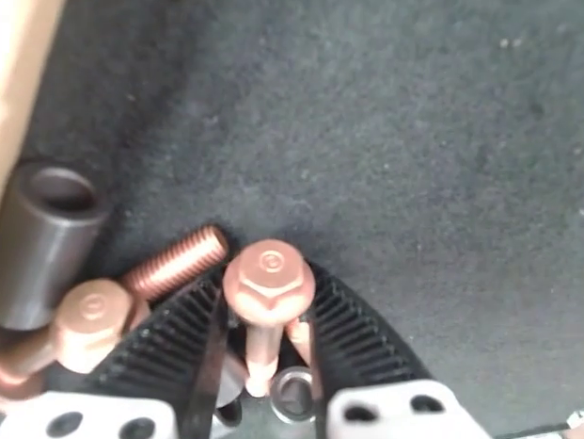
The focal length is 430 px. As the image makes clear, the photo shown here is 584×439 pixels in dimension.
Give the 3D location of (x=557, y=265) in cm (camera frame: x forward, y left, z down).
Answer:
(13.8, -8.4, 1.4)

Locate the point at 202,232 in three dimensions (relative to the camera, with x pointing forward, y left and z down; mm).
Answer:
(113, 24, 3)

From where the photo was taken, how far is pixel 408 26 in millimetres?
88

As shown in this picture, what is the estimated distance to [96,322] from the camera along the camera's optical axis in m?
0.104

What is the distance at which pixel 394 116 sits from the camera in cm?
10.0

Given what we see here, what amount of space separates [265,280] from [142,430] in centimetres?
3.9

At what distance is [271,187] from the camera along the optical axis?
109 millimetres

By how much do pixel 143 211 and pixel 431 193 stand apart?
0.076 metres

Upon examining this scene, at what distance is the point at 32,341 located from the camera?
0.366 feet

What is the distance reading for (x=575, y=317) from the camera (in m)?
0.157

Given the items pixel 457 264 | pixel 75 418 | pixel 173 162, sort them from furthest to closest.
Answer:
pixel 457 264, pixel 173 162, pixel 75 418

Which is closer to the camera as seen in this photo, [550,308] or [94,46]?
[94,46]

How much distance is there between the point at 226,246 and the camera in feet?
0.382

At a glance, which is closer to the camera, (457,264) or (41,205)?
(41,205)

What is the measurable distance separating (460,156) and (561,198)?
1.43 inches

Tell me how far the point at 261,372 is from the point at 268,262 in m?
0.045

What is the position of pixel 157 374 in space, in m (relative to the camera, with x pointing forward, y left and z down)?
(0.086, 0.027, 0.031)

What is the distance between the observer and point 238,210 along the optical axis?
0.368 feet

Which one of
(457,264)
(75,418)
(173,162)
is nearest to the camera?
(75,418)

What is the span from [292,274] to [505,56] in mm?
68

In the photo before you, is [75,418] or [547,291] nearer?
[75,418]

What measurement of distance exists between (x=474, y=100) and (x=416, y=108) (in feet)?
0.044

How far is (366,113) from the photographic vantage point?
0.099 metres
